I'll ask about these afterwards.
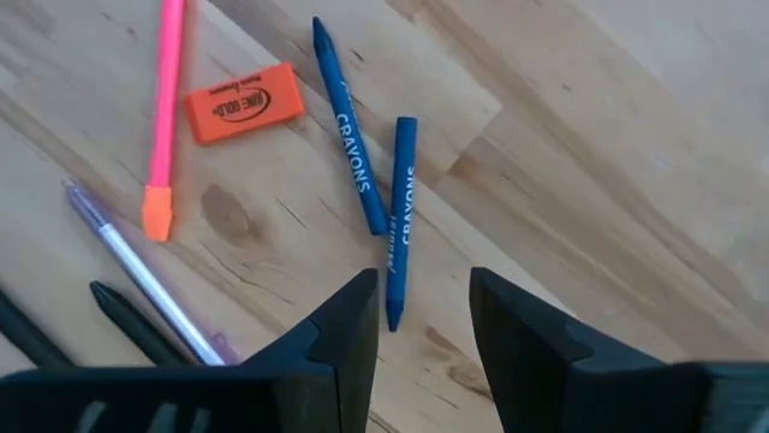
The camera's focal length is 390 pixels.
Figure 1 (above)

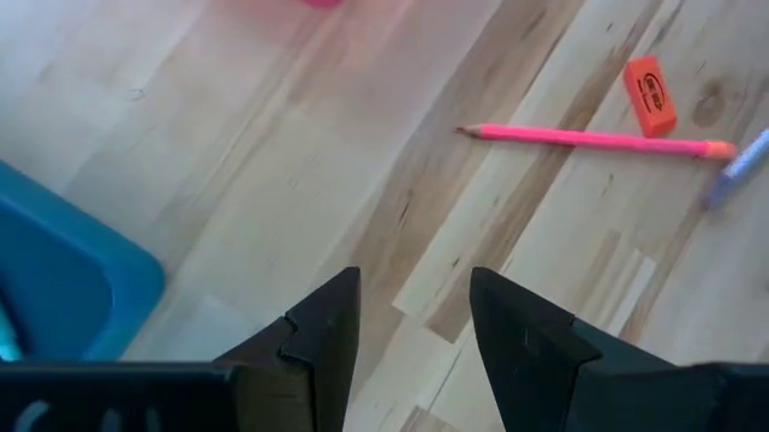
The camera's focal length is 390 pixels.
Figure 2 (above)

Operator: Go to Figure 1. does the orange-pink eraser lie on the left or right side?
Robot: left
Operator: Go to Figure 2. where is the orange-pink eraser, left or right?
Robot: right
